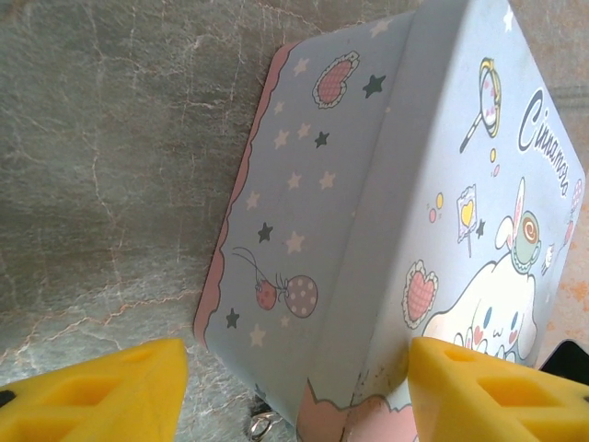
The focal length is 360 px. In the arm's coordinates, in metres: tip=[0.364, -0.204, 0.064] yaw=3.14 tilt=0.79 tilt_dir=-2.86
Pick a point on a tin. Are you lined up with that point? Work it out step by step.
Tin: at (368, 212)
Where the gripper would land if it went straight down: (294, 355)
Offset right in the image ~ 0.017 m
Offset up in the image ~ 0.036 m
Image right, in the arm's axes = (cos(yaw), sin(yaw)) = (cos(3.14), sin(3.14)) = (-1.000, 0.002)
Image up, in the arm's axes = (-sin(yaw), cos(yaw)) = (-0.002, -1.000)
Move = offset right * image right + offset up * image up = 0.017 * (-1.000, 0.002) + 0.036 * (-0.002, -1.000) = (-0.017, -0.036) m
Goal = tip + move = (0.364, -0.204) + (-0.017, -0.036) = (0.347, -0.240) m
Distance to move = sqrt((-0.017)**2 + (-0.036)**2) = 0.040 m
Lined up (within 0.02 m)? 0.040 >= 0.02, so no
